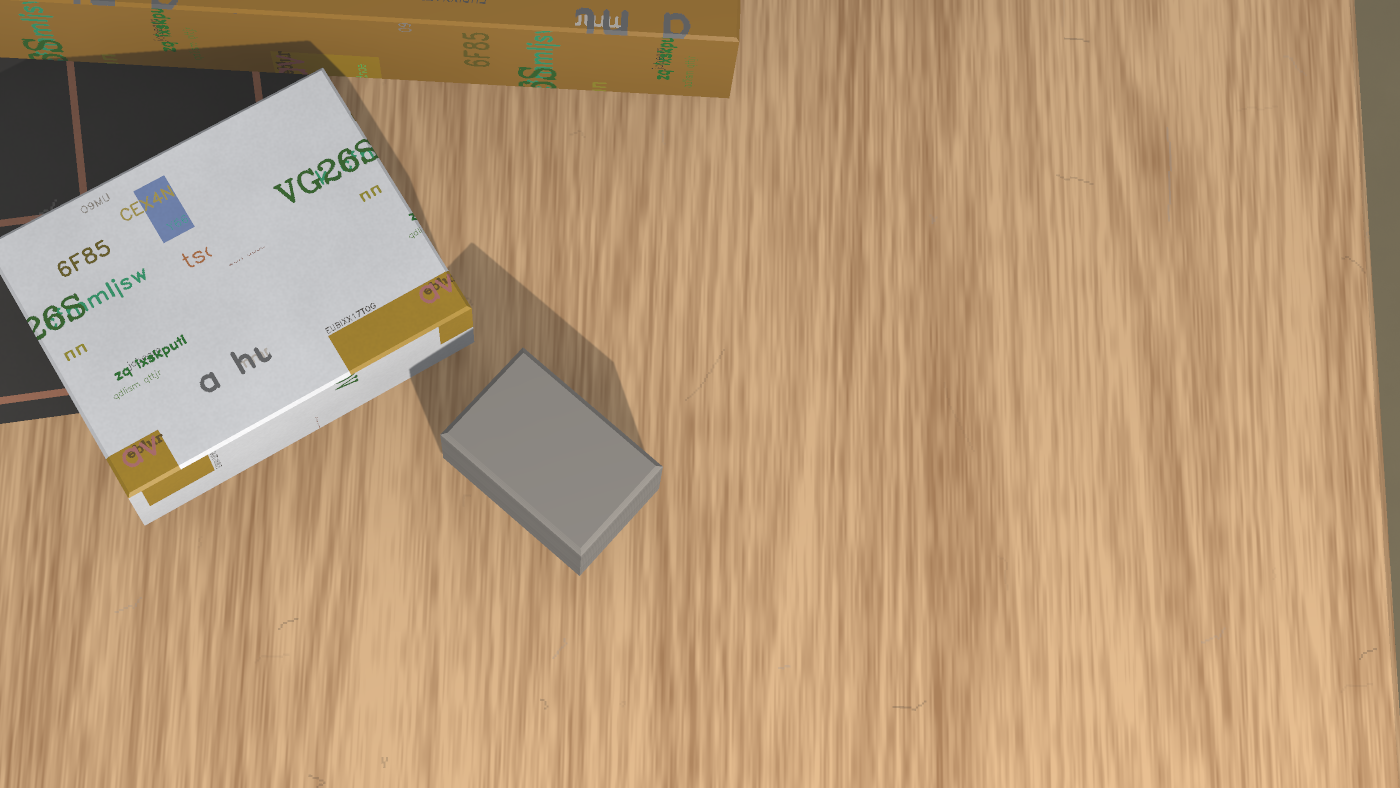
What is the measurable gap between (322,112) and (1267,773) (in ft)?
0.881

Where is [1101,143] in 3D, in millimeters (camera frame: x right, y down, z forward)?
(100, -62, 645)

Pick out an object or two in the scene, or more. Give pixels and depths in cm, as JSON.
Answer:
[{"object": "block", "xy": [551, 461], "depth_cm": 59.0}]

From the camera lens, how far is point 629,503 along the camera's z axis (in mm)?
589

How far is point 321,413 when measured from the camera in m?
0.601

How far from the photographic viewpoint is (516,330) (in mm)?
622

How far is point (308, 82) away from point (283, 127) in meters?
0.013

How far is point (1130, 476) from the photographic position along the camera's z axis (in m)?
0.620

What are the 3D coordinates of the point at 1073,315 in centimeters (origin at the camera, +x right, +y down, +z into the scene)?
(9.1, -1.9, 63.1)

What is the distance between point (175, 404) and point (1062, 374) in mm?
210

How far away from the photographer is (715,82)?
63.2 centimetres

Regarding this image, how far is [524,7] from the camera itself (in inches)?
23.93

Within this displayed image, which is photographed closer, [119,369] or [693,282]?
[119,369]

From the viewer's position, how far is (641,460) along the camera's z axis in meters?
0.591

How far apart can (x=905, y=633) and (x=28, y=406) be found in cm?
21.2

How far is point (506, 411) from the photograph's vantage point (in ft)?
1.944

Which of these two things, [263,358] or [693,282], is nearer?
[263,358]
